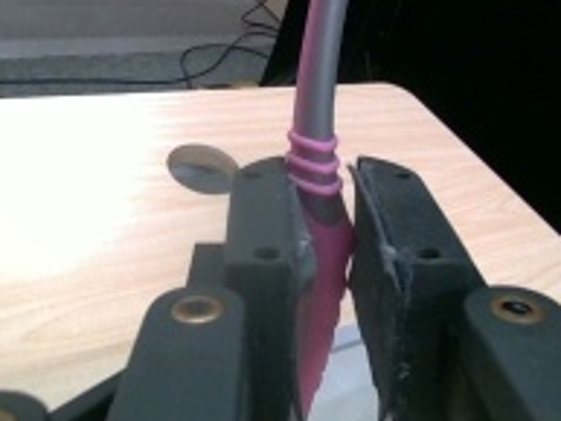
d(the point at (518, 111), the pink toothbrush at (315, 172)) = 1197 millimeters
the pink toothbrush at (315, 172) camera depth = 95 millimeters
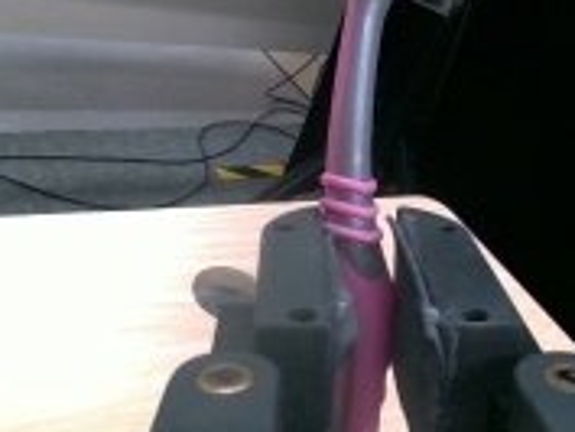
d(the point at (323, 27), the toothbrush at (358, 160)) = 1860 millimeters
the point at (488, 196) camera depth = 1376 millimeters
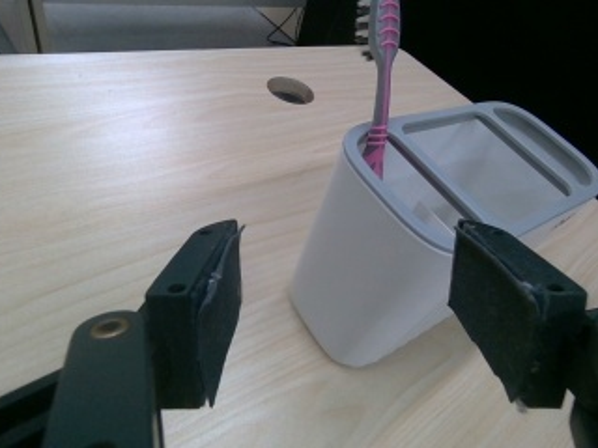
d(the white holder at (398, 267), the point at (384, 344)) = 62 millimeters
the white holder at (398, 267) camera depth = 159 millimeters
